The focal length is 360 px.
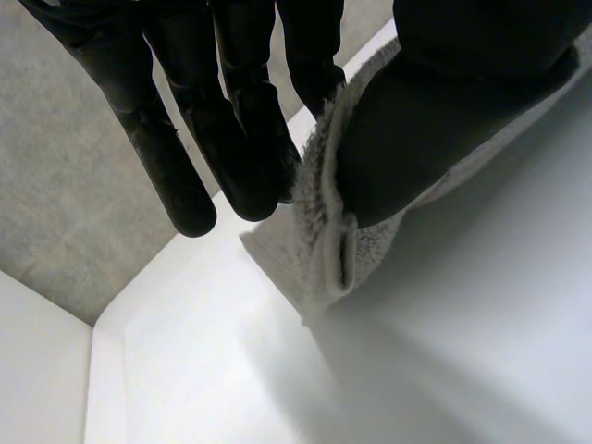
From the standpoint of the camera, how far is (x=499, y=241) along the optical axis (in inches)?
8.78

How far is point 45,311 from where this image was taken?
57.6 centimetres

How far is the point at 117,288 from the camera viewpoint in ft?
2.209

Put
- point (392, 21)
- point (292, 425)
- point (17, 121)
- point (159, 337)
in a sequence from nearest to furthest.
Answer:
point (292, 425), point (159, 337), point (17, 121), point (392, 21)

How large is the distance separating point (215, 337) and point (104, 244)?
1.295 ft

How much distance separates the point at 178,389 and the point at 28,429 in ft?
0.549

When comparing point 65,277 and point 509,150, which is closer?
point 509,150

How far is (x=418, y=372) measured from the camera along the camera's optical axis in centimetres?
20.3

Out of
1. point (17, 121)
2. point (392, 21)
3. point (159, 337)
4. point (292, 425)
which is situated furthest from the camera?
point (392, 21)

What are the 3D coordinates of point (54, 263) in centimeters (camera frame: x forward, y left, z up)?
(62.0, 41.8, -6.6)

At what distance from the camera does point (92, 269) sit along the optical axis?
2.129 ft

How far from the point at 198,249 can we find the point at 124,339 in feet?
0.532

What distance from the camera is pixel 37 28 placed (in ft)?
1.799

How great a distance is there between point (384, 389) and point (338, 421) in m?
0.035

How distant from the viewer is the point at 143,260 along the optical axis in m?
0.684

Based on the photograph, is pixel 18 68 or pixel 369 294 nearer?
pixel 369 294

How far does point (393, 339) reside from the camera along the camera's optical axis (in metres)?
0.228

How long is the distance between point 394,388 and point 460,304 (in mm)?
62

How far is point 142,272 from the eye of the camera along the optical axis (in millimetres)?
667

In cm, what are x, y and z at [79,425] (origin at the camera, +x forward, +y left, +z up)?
(41.3, 25.0, -23.1)

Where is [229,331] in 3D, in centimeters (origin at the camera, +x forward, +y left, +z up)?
(35.8, 6.6, -10.5)

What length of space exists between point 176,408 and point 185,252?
292mm

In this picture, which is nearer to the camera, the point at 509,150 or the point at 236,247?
the point at 509,150
